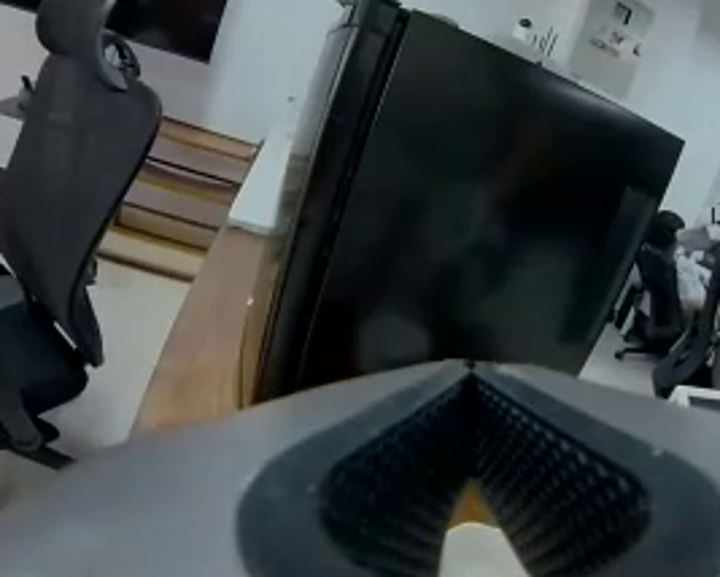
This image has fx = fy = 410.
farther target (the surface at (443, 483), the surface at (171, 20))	the surface at (171, 20)
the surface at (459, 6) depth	1.7 metres
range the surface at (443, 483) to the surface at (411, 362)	0.3 metres
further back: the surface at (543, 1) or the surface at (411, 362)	the surface at (543, 1)
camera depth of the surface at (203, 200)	1.9 metres
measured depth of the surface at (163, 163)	1.8 metres
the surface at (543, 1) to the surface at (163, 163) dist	2.1 metres
